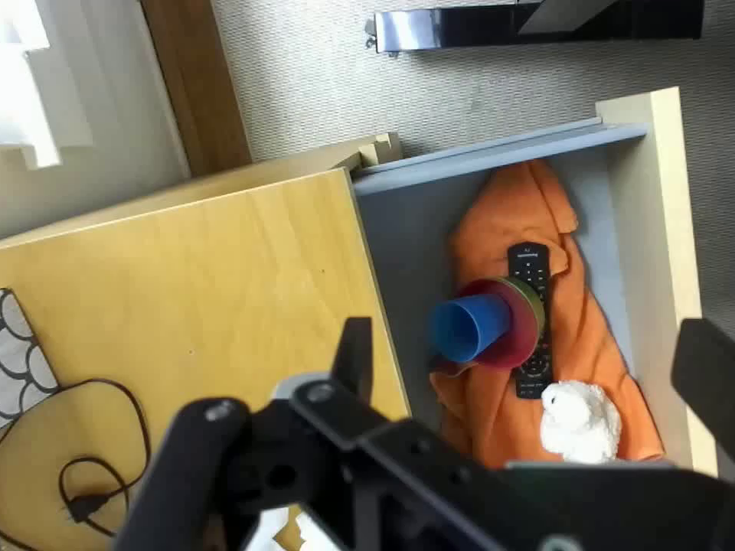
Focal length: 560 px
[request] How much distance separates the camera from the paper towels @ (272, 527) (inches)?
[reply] about 23.9 inches
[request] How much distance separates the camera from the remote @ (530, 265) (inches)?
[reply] about 27.3 inches
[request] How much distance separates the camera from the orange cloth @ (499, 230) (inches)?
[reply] about 27.4 inches
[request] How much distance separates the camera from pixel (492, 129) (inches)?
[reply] about 47.5 inches
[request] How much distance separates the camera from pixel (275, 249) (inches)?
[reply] about 21.0 inches
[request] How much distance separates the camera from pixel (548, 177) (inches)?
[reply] about 26.8 inches
